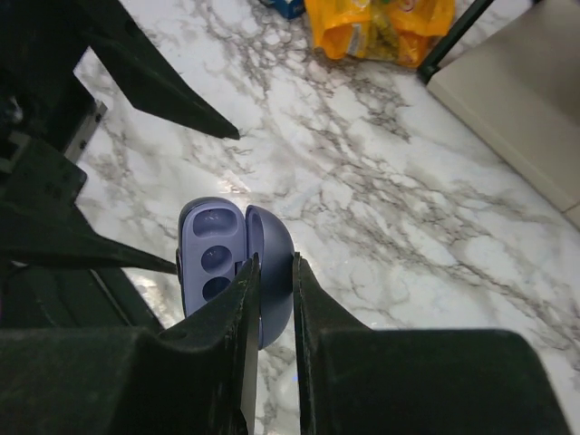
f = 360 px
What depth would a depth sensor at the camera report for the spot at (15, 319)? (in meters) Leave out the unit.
0.407
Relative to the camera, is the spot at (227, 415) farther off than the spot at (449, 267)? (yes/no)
no
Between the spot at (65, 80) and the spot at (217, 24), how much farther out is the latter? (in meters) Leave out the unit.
0.365
